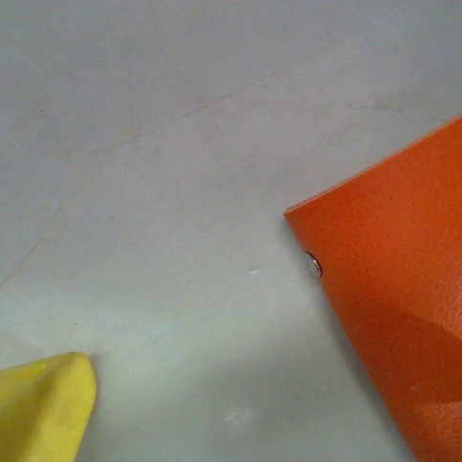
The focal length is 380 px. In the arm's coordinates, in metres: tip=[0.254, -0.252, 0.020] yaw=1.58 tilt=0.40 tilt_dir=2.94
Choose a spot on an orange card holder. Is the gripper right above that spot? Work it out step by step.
Orange card holder: at (449, 289)
Where the gripper would land: (280, 363)
Gap right in the image: about 0.039 m
Gap up in the image: about 0.021 m
Image right, in the arm's axes = (cos(yaw), sin(yaw)) = (cos(1.58), sin(1.58)) = (-0.009, 1.000)
Image up, in the arm's axes = (-sin(yaw), cos(yaw)) = (-1.000, -0.009)
Move = gap right * image right + gap up * image up = 0.039 * (-0.009, 1.000) + 0.021 * (-1.000, -0.009) = (-0.021, 0.039) m
New position = tip + move = (0.254, -0.252) + (-0.021, 0.039) = (0.233, -0.213) m
Length of the move = sqrt((-0.021)^2 + 0.039^2) = 0.044 m
Lined up (within 0.02 m)? 0.044 >= 0.02, so no
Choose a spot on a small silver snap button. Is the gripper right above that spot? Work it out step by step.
Small silver snap button: at (314, 265)
Where the gripper would land: (280, 363)
Gap right in the image: about 0.008 m
Gap up in the image: about 0.027 m
Image right, in the arm's axes = (cos(yaw), sin(yaw)) = (cos(1.58), sin(1.58)) = (-0.009, 1.000)
Image up, in the arm's axes = (-sin(yaw), cos(yaw)) = (-1.000, -0.009)
Move = gap right * image right + gap up * image up = 0.008 * (-0.009, 1.000) + 0.027 * (-1.000, -0.009) = (-0.027, 0.008) m
New position = tip + move = (0.254, -0.252) + (-0.027, 0.008) = (0.227, -0.244) m
Length of the move = sqrt((-0.027)^2 + 0.008^2) = 0.028 m
Lined up (within 0.02 m)? 0.028 >= 0.02, so no
